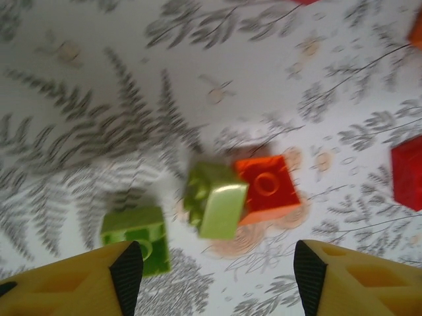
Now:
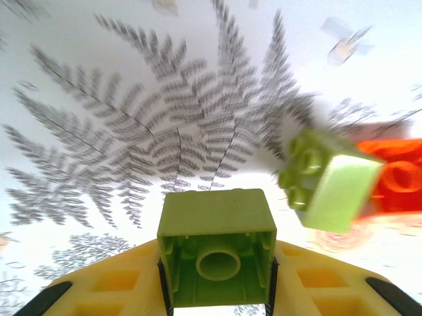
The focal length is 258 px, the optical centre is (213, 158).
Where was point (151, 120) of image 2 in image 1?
[64, 155]
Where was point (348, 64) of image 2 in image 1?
[222, 104]
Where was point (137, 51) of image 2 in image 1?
[47, 97]
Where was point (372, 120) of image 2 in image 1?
[246, 144]
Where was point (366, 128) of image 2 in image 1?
[242, 149]
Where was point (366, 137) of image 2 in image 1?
[244, 156]
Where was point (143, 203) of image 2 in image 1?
[60, 230]
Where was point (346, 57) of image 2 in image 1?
[219, 99]
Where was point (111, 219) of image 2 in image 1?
[27, 250]
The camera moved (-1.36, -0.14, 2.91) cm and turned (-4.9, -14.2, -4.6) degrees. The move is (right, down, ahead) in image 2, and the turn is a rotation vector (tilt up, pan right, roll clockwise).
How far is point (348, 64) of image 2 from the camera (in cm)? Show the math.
In image 1: (222, 104)
Lens distortion: small
Without the rotation = (222, 104) rotated by (4.9, 14.2, 4.6) degrees = (295, 81)
Disparity in x = 295 - 348 = -53 px
Pixels from centre = 295 - 213 = 82 px
Depth = (focal length * move right - pixels from centre * move ahead) / disparity = (258 * (-1.36) - 82 * 2.91) / (-53) = (-350.88 - 238.62) / (-53) = -589.5 / (-53) = 11.1 cm
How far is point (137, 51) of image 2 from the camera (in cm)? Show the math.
In image 1: (47, 97)
Lens distortion: small
Without the rotation = (47, 97) rotated by (4.9, 14.2, 4.6) degrees = (129, 72)
Disparity in y = 72 - 51 = 21 px
Pixels from centre = 72 - 158 = -86 px
Depth = (focal length * move down - pixels from centre * move ahead) / disparity = (258 * (-0.14) - (-86) * 2.91) / 21 = (-36.12 - (-250.26)) / 21 = 214.14 / 21 = 10.2 cm
